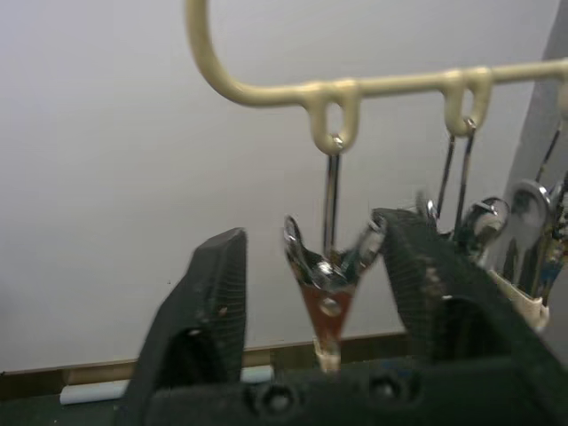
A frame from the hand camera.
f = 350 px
Of the spot at pixel (354, 116) and the spot at pixel (138, 374), the one farther from the camera is the spot at pixel (354, 116).
Relative to the spot at pixel (432, 243), the spot at pixel (445, 77) is further back by 1.7 inches.
Of the two, the spot at pixel (235, 237) and the spot at pixel (346, 91), the farther is the spot at pixel (346, 91).
The distance between the camera and the spot at pixel (351, 121) comes out to 5.0 inches.
The straight-line distance between the spot at pixel (235, 237) and the spot at pixel (445, 77) is 3.7 inches.
